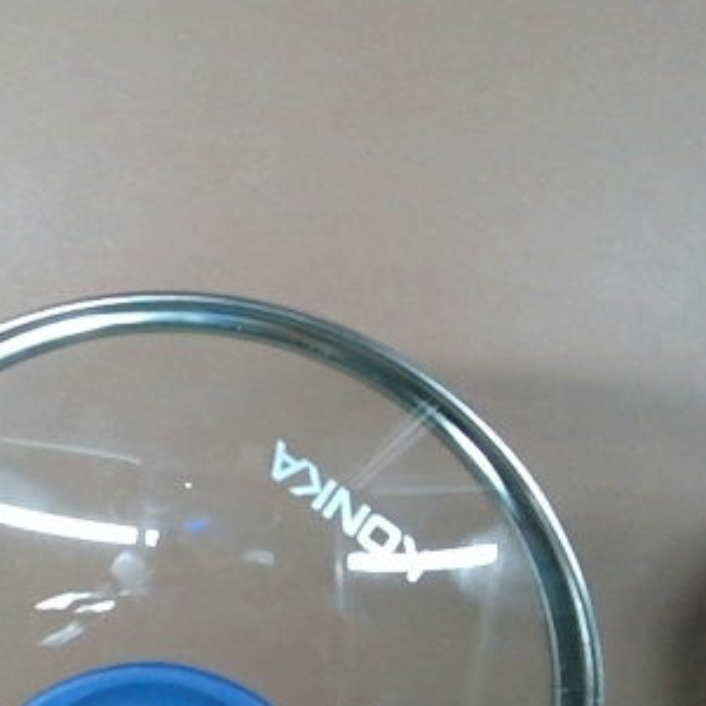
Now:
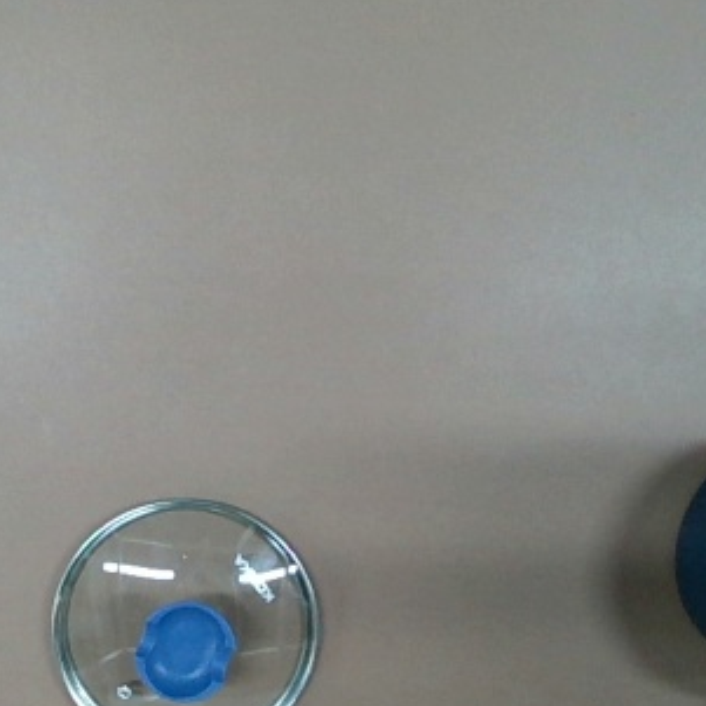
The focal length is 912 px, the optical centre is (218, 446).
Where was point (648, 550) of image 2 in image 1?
out of view
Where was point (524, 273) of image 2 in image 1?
[604, 276]
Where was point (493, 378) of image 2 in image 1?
[552, 406]
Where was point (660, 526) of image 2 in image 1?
out of view
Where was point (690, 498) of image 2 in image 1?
out of view
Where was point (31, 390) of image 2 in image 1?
out of view
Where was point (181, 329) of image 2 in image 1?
hidden
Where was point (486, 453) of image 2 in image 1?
hidden
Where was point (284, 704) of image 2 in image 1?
out of view
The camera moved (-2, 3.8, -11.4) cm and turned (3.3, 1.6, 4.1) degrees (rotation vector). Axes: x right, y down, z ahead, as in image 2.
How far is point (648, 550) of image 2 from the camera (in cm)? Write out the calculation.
Same point in image 1: out of view, so can't triangulate
Depth: about 59.5 cm
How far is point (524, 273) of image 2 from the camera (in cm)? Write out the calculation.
Same point in image 1: (604, 276)
Lens distortion: small
Without the rotation = (604, 276) rotated by (-3.3, -1.6, -4.1) degrees = (560, 306)
Parallax in x = 560 - 524 = 36 px
Pixels from centre = 560 - 218 = 342 px
Depth = (focal length * move right - pixels from centre * move ahead) / parallax = (912 * (-2) - 342 * (-11.4)) / 36 = (-1824 - (-3898.8)) / 36 = 2074.8 / 36 = 57.6 cm
